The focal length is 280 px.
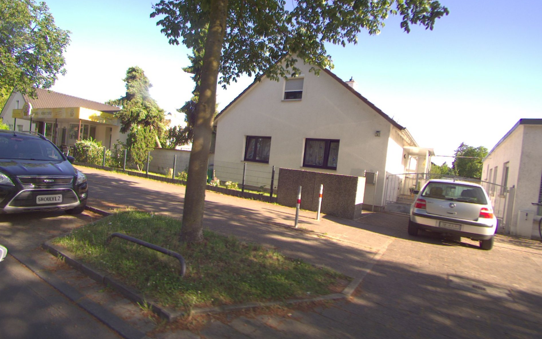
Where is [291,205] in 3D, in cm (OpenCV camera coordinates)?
(70, 119, 954)

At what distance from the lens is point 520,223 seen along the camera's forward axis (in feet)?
27.5

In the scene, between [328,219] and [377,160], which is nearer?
[328,219]

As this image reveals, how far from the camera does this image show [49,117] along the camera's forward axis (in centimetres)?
2035

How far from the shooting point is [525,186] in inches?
338

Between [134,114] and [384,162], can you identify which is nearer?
[384,162]

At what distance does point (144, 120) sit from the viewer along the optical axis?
18572 mm

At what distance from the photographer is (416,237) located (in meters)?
7.02

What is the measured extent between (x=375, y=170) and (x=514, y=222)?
14.4 ft

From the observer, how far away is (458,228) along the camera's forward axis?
19.9 ft

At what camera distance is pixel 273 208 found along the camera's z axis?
892 centimetres

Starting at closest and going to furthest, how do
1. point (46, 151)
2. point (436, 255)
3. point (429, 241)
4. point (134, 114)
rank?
point (436, 255)
point (429, 241)
point (46, 151)
point (134, 114)

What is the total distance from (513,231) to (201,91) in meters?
10.0

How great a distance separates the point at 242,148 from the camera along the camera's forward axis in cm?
1423

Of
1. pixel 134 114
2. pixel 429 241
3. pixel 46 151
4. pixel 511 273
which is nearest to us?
pixel 511 273

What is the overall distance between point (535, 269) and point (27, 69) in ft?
72.1

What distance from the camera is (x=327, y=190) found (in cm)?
886

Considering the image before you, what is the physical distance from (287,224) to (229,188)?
6.11 metres

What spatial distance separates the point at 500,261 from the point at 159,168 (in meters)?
17.2

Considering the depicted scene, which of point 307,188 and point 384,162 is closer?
point 307,188

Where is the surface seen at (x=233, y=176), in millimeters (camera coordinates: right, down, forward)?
(-1937, 369, 14441)

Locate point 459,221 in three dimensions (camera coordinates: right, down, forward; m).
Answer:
(4.09, 1.10, 6.09)

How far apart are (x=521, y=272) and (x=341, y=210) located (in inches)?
171
